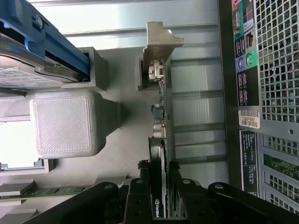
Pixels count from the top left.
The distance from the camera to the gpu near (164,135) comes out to 15.1 cm.
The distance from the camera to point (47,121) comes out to 7.5 cm.
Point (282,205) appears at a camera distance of 17.6 cm.
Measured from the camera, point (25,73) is 12.5 cm away.
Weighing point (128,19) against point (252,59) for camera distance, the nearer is point (252,59).
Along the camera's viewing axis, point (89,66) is 17.4 cm out.
